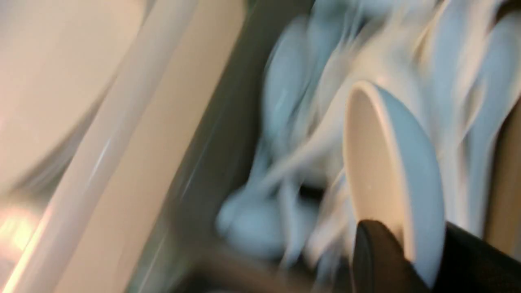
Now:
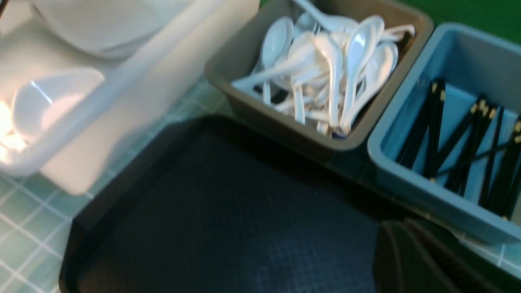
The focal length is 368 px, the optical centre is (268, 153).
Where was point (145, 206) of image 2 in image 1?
out of view
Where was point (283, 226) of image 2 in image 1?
out of view
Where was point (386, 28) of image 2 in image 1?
out of view
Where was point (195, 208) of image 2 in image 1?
out of view
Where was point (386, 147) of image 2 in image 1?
out of view
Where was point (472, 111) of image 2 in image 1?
out of view
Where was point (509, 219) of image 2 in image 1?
out of view
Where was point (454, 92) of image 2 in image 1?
out of view
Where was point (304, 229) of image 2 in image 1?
out of view
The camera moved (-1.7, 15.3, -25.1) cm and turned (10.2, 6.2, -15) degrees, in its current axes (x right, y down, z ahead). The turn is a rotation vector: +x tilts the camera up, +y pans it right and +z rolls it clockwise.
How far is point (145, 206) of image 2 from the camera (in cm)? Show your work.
In image 1: out of view, so can't triangulate
Depth ≈ 48.0 cm
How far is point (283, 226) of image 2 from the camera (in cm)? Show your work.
In image 1: out of view, so can't triangulate
Depth ≈ 47.4 cm
